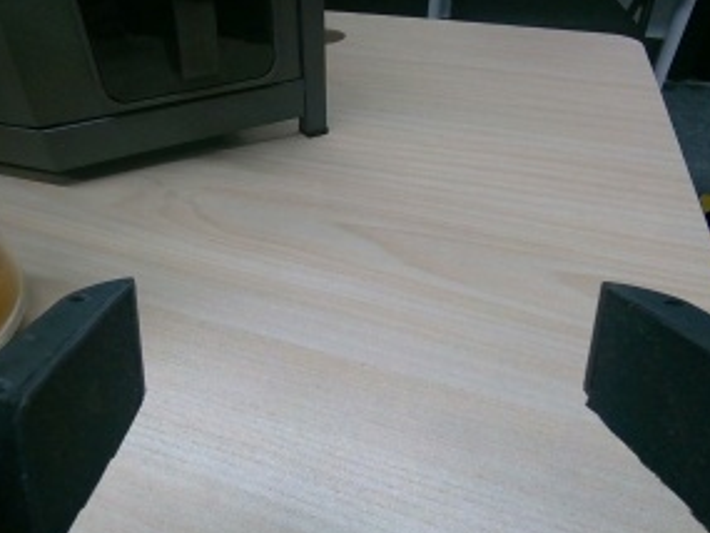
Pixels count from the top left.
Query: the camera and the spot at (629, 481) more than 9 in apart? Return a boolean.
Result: false
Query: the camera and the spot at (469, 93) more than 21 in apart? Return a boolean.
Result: false
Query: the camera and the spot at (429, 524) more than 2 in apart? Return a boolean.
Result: true
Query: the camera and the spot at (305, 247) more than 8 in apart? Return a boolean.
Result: false
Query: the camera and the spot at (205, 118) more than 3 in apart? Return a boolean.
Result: true
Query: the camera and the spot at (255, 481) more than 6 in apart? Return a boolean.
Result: false
